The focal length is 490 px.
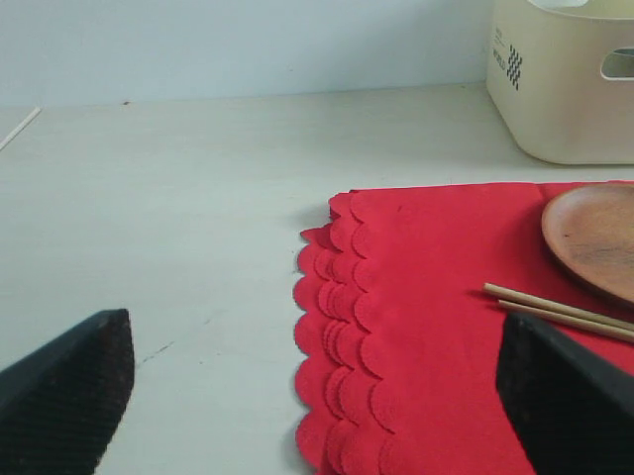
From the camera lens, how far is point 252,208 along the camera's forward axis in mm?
416

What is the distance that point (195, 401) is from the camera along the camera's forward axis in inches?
10.71

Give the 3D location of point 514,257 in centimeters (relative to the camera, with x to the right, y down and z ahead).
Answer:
(13.9, 2.9, 34.3)

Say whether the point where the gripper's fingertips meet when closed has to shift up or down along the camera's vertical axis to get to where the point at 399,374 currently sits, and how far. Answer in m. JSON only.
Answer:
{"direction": "down", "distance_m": 0.057}

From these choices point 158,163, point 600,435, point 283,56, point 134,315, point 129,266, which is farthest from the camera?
point 283,56

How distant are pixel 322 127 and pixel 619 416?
0.47 meters

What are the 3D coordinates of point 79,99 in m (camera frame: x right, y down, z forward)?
(-0.285, -0.141, 0.595)

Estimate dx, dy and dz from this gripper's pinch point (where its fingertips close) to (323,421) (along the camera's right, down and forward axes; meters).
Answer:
(0.003, 0.075, 0.136)

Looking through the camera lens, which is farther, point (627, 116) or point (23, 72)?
point (23, 72)

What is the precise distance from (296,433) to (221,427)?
0.133 ft

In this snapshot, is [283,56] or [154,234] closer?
[154,234]

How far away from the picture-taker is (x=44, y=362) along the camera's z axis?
0.09 metres

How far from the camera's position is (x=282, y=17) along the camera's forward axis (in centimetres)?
54.6

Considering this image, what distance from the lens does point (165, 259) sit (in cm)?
36.9

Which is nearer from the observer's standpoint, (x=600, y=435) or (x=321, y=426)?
(x=600, y=435)

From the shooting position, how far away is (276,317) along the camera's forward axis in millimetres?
316

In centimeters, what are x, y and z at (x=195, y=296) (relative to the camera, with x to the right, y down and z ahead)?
(-8.2, 5.6, 33.7)

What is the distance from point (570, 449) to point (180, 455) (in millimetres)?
210

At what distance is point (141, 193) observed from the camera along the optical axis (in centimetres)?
44.4

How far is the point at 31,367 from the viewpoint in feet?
0.29

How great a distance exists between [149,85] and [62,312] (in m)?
0.34

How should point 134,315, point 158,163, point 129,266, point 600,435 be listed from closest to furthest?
point 600,435 < point 134,315 < point 129,266 < point 158,163

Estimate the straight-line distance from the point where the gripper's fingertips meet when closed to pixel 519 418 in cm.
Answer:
4.7

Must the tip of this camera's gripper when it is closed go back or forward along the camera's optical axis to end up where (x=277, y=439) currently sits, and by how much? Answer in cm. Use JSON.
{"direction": "forward", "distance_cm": 13.1}

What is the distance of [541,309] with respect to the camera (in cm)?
30.2

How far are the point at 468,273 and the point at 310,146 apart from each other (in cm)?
22.5

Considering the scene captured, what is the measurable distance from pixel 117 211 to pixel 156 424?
0.705 feet
